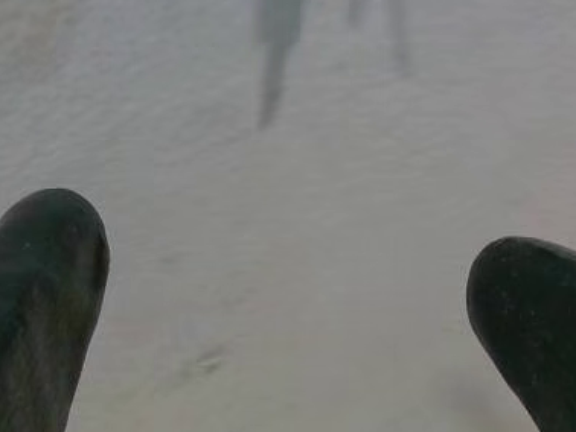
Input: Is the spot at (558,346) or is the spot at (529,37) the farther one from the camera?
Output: In terms of distance to the camera, between the spot at (558,346) and the spot at (529,37) the larger belongs to the spot at (529,37).
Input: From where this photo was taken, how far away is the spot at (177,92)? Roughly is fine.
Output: In this image, the depth of the spot at (177,92) is roughly 0.19 metres.
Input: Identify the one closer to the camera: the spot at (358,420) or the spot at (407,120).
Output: The nearer to the camera, of the spot at (358,420) and the spot at (407,120), is the spot at (407,120).
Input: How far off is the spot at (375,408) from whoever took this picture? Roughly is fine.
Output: The distance from the camera to the spot at (375,408) comes out to 0.35 metres.
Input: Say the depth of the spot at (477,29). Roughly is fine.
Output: The spot at (477,29) is at a depth of 0.24 metres.
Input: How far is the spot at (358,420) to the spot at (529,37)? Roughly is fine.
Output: The spot at (358,420) and the spot at (529,37) are 0.22 metres apart.
